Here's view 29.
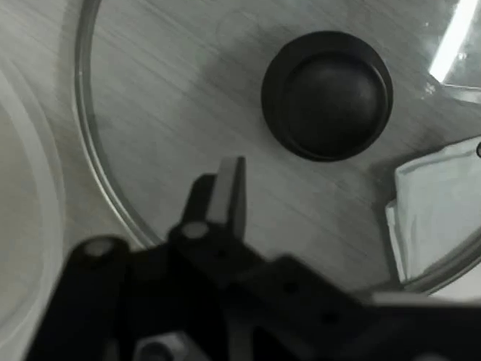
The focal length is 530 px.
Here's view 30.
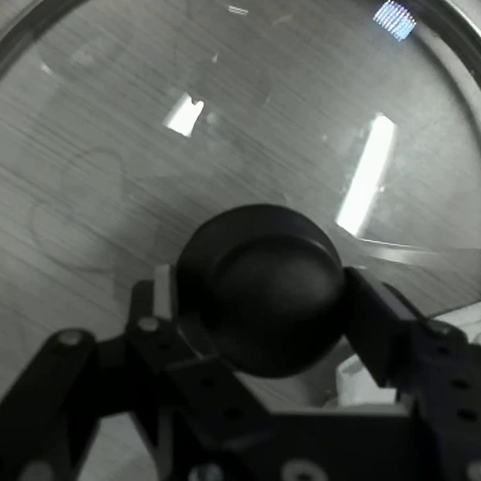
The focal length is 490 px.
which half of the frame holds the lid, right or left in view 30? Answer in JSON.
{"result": "left"}
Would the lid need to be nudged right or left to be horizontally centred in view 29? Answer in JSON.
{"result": "left"}
